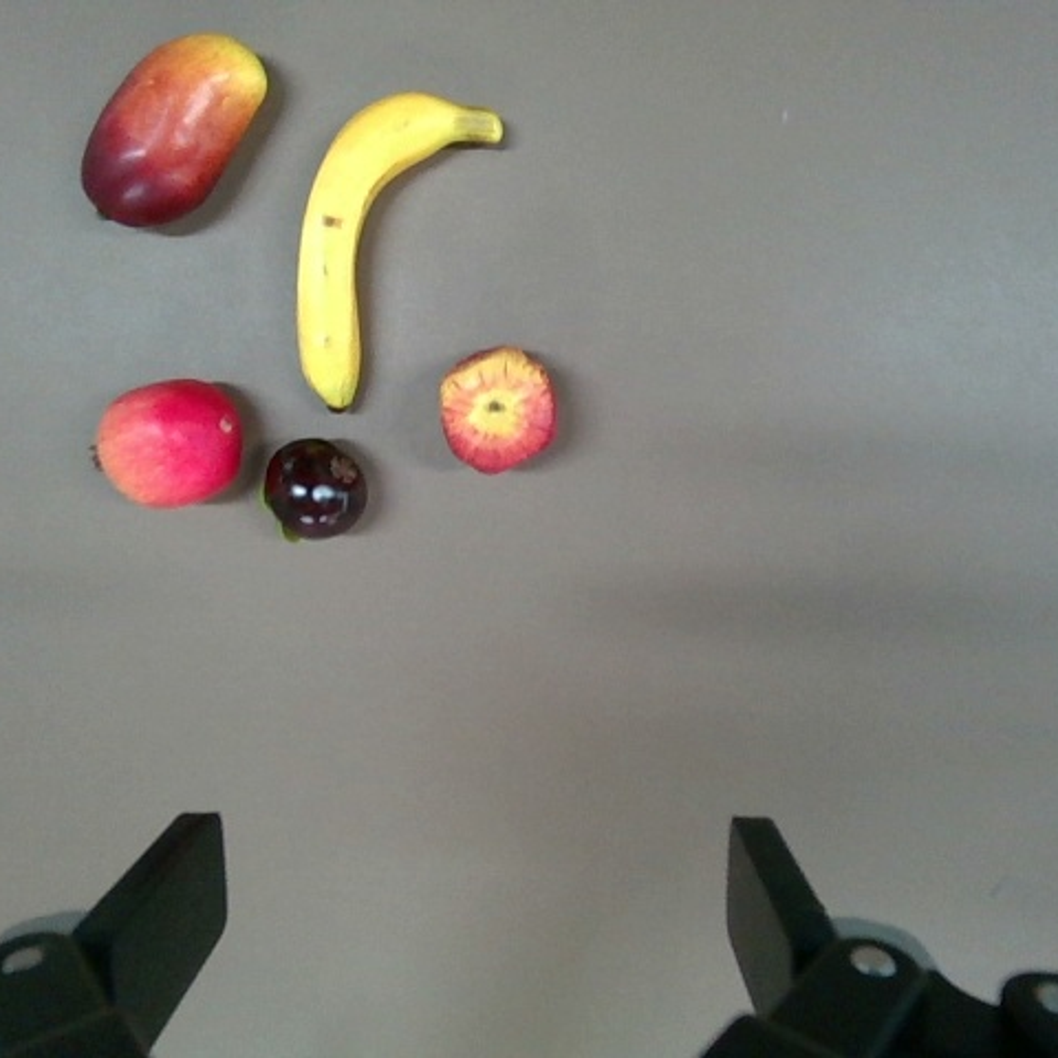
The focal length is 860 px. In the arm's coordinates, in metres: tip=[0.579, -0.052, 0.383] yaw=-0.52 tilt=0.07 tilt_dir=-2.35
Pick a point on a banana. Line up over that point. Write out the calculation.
Banana: at (406, 126)
Going straight down, the gripper lands at: (524, 540)
Gap right in the image ~ -0.060 m
Gap up in the image ~ 0.239 m
Image right, in the arm's axes = (cos(yaw), sin(yaw)) = (cos(-0.52), sin(-0.52)) = (0.868, -0.497)
Image up, in the arm's axes = (-sin(yaw), cos(yaw)) = (0.497, 0.868)
Move = gap right * image right + gap up * image up = -0.060 * (0.868, -0.497) + 0.239 * (0.497, 0.868) = (0.067, 0.237) m
Goal = tip + move = (0.579, -0.052) + (0.067, 0.237) = (0.646, 0.185) m
Length of the move = sqrt(0.067**2 + 0.237**2) = 0.246 m
Already lined up (within 0.02 m)? 0.246 >= 0.02, so no
